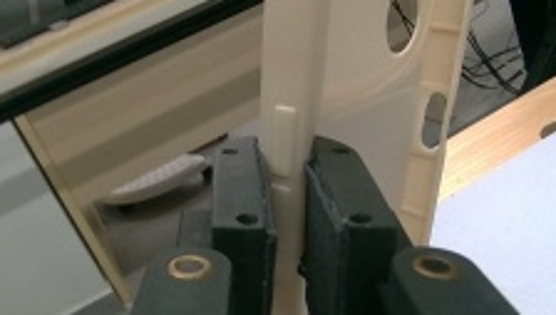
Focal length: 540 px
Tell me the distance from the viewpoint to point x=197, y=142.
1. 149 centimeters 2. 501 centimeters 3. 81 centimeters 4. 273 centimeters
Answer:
1
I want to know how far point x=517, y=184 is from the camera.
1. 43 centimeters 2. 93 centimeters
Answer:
1
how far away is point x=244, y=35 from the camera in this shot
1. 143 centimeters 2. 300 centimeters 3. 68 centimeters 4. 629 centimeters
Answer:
1
